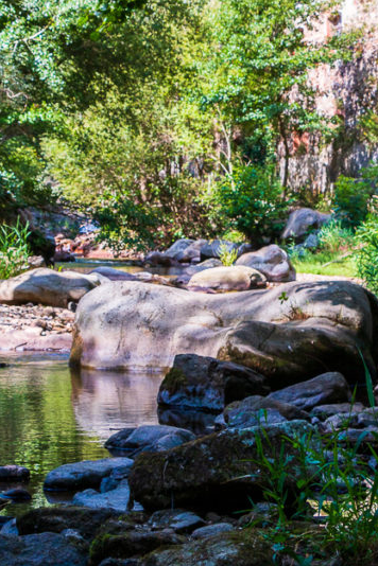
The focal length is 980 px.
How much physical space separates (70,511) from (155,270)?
1562 centimetres

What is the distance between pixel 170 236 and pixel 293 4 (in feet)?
22.7

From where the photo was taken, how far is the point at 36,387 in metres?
9.09

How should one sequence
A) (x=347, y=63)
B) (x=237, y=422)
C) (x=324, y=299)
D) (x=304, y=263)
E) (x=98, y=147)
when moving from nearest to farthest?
(x=237, y=422) < (x=324, y=299) < (x=304, y=263) < (x=98, y=147) < (x=347, y=63)

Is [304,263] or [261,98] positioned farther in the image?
[261,98]

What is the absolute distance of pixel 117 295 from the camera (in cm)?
1083

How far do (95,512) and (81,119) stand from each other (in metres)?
18.6

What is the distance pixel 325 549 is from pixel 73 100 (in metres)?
18.8

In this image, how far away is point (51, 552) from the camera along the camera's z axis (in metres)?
4.12

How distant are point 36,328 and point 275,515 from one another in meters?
8.62

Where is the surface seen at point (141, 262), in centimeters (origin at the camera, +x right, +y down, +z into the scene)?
(-107, -47, 2224)

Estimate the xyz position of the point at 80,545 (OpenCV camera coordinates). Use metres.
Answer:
(-0.46, 1.11, 4.22)

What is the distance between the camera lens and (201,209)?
24.4m

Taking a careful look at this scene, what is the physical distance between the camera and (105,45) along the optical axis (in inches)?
856

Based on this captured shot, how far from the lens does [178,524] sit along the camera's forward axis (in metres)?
4.46

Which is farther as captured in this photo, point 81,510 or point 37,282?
point 37,282

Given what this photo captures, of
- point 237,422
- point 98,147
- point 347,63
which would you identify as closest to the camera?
point 237,422

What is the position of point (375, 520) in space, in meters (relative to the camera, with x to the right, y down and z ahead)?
(0.65, 0.83, 3.54)

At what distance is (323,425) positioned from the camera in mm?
6665

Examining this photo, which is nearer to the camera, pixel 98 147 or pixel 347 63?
pixel 98 147

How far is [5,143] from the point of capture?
19.3 meters

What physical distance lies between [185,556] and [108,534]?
54cm

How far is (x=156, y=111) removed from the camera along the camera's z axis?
2369 cm
